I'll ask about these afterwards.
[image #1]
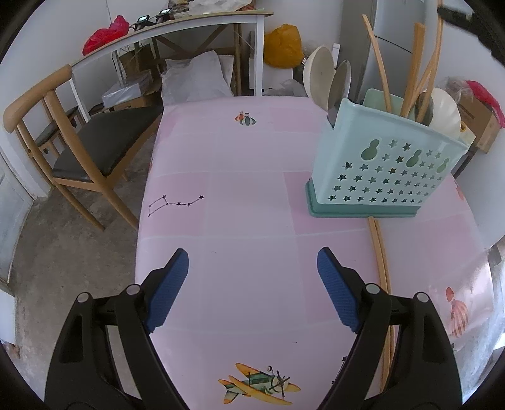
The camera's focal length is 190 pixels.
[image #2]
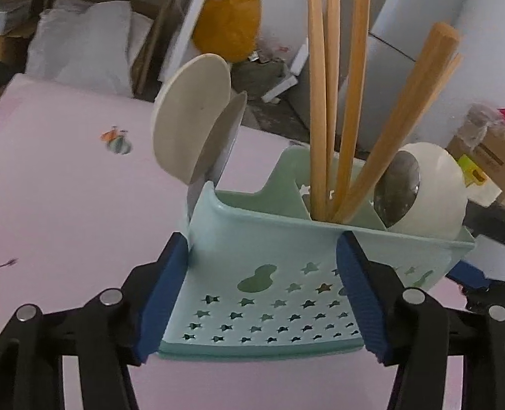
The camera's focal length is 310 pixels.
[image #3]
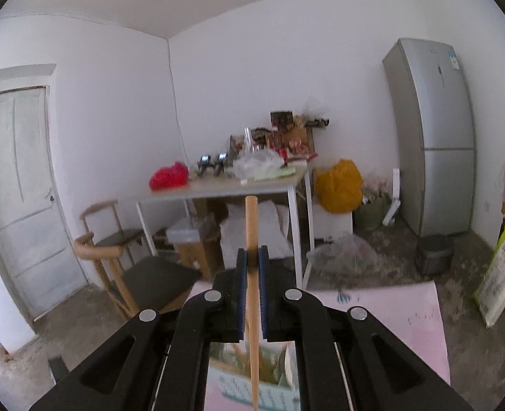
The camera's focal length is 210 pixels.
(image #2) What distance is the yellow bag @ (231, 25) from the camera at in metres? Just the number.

1.391

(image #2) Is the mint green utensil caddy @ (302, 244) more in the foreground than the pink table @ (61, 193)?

yes

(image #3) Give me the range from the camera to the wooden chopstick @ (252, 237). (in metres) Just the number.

0.129

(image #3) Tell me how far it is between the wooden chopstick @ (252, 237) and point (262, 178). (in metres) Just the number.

0.896

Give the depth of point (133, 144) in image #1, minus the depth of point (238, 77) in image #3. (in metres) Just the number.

-1.578

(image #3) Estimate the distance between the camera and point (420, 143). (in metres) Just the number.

1.171

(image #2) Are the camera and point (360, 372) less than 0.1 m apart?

no

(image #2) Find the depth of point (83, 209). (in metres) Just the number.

0.242

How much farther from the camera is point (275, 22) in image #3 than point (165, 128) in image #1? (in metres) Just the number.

1.333

